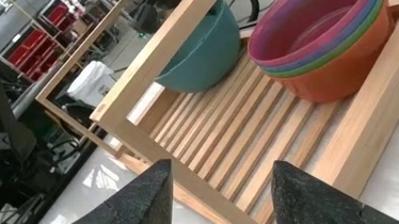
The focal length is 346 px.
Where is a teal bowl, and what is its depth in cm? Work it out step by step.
Location: (204, 50)
Endpoints: (179, 92), (235, 21)
Apparent size = √((235 − 179)² + (92 − 21)²) = 90 px
True size ≈ 12.4 cm
Distance from the camera = focal length × true size / apparent size = 346 × 12.4 / 90 = 47.7 cm
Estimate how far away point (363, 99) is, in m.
0.238
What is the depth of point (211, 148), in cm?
38.7
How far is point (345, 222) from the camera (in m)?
0.066
